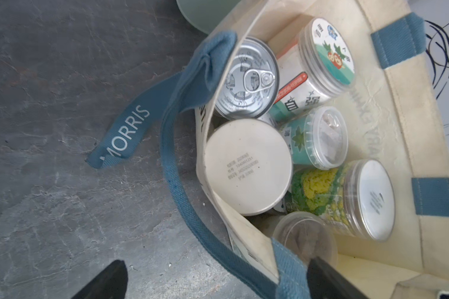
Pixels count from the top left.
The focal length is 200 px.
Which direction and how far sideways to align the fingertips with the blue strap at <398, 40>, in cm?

About 18.6 cm right, I think.

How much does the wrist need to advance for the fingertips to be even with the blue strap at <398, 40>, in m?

Something like 0.168 m.

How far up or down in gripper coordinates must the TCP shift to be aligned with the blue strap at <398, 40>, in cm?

Go 9.4 cm up.

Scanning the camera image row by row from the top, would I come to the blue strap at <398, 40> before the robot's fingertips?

Yes.

